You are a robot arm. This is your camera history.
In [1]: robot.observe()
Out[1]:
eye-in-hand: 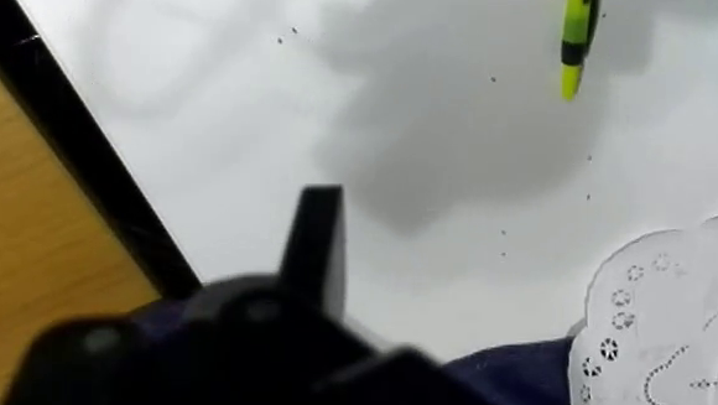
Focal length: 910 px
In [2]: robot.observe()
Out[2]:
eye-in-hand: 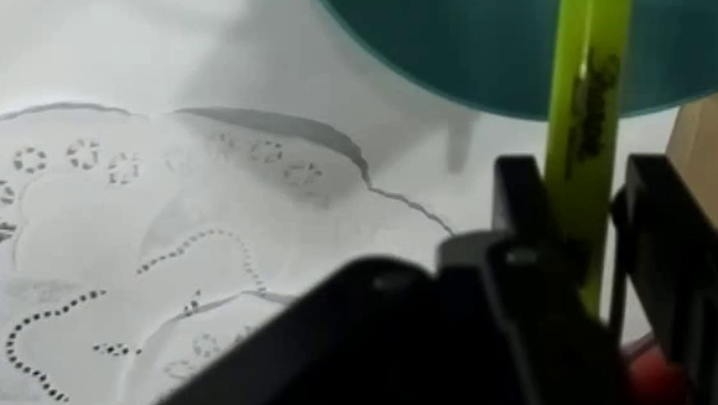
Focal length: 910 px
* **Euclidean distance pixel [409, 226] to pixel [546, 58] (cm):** 11.7
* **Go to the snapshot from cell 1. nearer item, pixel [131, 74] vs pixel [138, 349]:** pixel [138, 349]
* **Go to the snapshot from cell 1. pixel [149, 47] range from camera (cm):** 49.9
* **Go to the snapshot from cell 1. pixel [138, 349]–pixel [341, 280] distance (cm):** 4.3
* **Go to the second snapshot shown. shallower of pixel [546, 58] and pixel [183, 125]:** pixel [546, 58]
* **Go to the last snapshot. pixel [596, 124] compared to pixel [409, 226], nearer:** pixel [596, 124]
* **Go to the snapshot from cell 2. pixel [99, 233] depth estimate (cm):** 33.4
